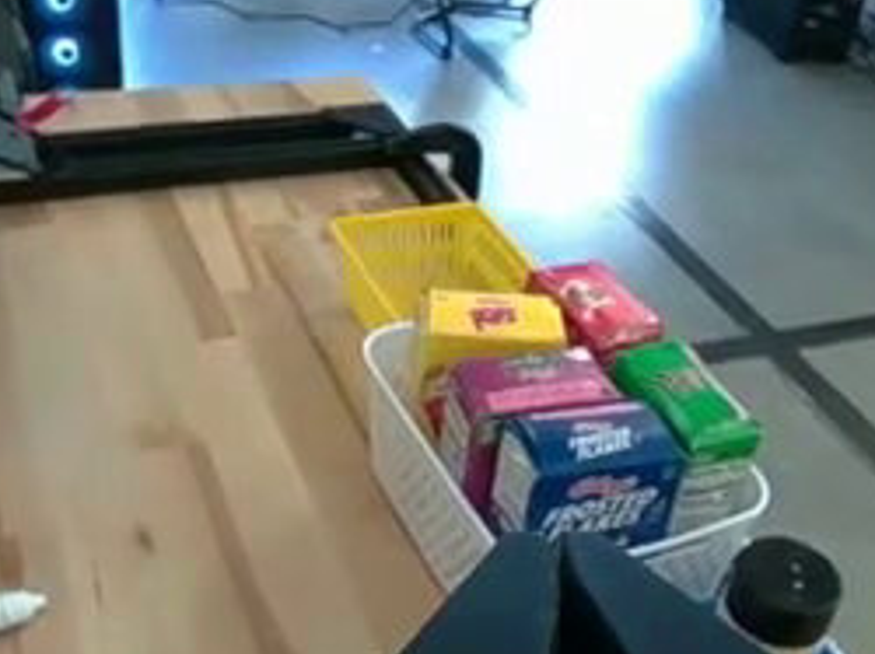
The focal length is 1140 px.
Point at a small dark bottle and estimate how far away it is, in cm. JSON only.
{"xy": [782, 585], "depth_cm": 46.2}
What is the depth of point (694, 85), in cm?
331.9
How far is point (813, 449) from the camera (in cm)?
206.4
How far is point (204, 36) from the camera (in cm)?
318.7
